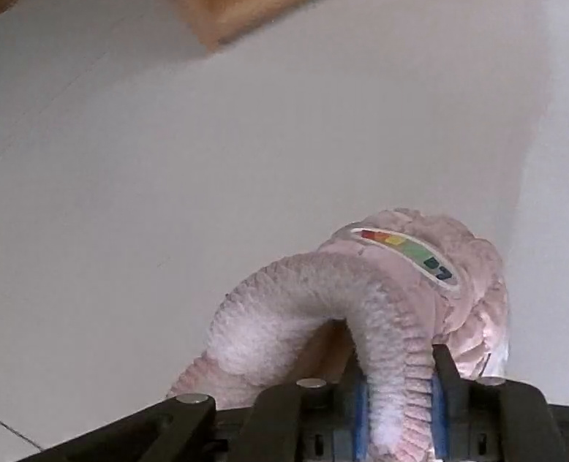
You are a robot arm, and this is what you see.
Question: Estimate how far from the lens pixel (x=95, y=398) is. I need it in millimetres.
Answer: Looks like 356 millimetres.

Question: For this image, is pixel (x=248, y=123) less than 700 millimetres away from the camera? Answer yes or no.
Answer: Yes.

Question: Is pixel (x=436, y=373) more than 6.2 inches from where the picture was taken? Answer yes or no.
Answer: No.

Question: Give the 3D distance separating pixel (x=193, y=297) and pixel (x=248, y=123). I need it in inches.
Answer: Around 6.4 inches.

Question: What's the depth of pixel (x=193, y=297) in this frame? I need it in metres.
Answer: 0.377 metres from the camera.

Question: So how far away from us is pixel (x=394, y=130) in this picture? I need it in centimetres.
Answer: Its depth is about 40.9 centimetres.

